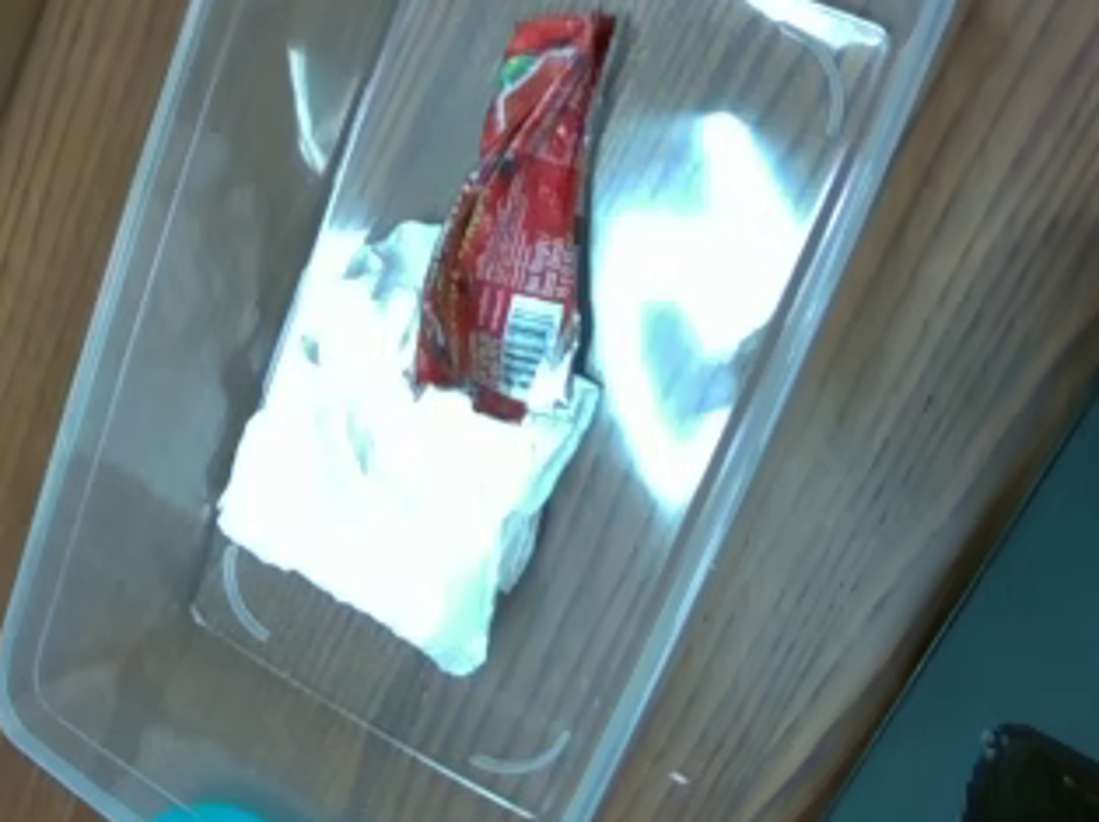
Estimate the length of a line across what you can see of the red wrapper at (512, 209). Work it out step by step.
Actual size ≈ 12.8 cm
Endpoints: (490, 413), (534, 20)
Size in pixels = sqrt((534 - 490)^2 + (413 - 20)^2) = 395 px
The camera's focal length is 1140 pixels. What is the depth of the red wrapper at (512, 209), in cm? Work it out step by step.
Depth = focal length * actual size / size in pixels = 1140 * 12.8 / 395 = 36.9 cm
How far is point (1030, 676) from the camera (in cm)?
33.7
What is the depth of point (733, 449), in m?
0.367
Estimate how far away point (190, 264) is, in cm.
36.2
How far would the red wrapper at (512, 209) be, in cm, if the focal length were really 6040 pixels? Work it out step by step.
Depth = focal length * actual size / size in pixels = 6040 * 12.8 / 395 = 195.7 cm
